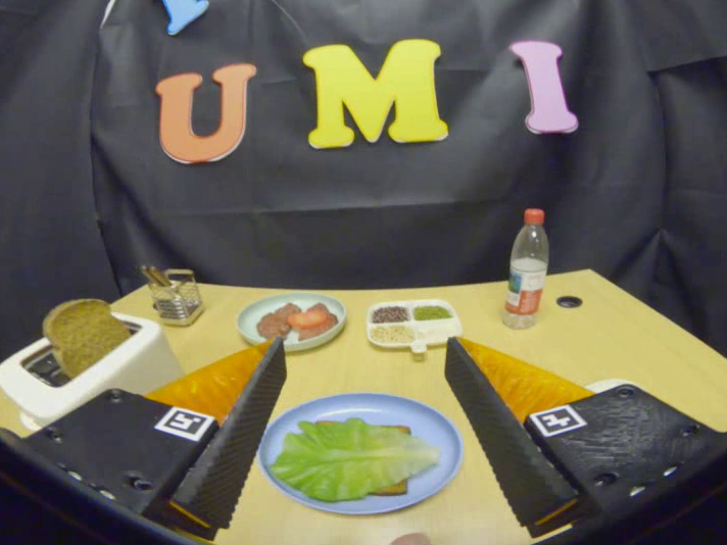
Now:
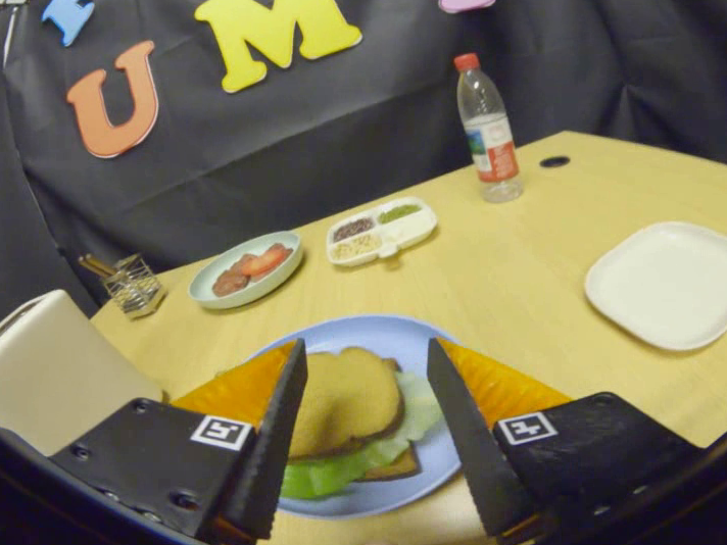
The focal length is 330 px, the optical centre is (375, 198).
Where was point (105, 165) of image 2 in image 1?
[174, 167]
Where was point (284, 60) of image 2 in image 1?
[372, 135]
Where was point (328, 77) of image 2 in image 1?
[405, 163]
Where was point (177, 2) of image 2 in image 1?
[289, 35]
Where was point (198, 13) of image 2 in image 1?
[307, 57]
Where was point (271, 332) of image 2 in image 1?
[306, 385]
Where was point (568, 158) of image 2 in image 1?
[580, 301]
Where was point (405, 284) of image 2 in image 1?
[426, 375]
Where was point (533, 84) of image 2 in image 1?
[580, 213]
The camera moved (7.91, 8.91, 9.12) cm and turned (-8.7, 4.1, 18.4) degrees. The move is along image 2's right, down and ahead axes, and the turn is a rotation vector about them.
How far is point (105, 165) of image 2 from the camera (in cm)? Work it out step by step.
Match in image 1: (174, 167)
Lens distortion: too large to triangulate
Depth by eye: about 66.2 cm
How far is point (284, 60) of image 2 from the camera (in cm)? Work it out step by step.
Match in image 1: (372, 135)
Lens distortion: too large to triangulate
Depth by eye: about 69.9 cm
